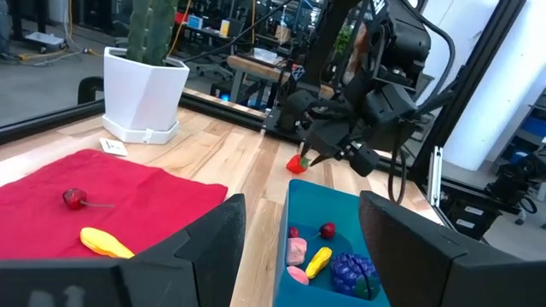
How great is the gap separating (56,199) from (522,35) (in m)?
4.614

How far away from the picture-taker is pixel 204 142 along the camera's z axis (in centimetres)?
57.7

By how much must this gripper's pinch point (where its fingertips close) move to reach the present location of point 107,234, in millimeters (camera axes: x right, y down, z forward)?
(-185, 62, 174)

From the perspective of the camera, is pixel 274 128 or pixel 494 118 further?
pixel 494 118

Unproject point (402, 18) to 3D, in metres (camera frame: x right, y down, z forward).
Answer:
(0.174, -0.190, 0.378)

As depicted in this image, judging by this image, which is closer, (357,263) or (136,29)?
(357,263)

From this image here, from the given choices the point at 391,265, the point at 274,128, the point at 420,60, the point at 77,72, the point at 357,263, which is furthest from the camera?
the point at 77,72

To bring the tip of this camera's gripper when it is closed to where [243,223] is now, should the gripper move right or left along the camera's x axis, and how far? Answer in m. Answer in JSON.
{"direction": "left", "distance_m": 0.022}

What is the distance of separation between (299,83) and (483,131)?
400.1 cm

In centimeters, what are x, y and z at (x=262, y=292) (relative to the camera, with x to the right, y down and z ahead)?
(-1.4, 14.6, 29.3)

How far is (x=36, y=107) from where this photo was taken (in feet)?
6.951

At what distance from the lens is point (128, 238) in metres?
0.299

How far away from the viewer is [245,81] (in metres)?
2.208

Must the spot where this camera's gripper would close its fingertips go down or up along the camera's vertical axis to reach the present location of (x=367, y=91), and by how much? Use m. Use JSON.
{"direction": "up", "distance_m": 0.111}

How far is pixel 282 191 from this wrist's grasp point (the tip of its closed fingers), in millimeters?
387

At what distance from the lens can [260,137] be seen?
701 mm

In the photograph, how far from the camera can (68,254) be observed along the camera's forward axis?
0.260 m

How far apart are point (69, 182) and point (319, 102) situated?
0.374m

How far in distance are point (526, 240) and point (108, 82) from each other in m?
3.640

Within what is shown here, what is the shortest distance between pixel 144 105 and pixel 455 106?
67.3 cm

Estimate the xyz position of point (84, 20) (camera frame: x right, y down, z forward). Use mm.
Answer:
(-3124, -2228, 4469)

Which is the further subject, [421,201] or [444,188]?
[444,188]

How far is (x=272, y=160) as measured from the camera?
0.599 m

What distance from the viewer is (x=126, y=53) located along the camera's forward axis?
0.476 meters

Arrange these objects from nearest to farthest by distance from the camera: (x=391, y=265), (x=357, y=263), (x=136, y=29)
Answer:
(x=391, y=265) → (x=357, y=263) → (x=136, y=29)

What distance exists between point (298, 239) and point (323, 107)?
0.219 meters

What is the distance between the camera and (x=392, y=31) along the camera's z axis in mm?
358
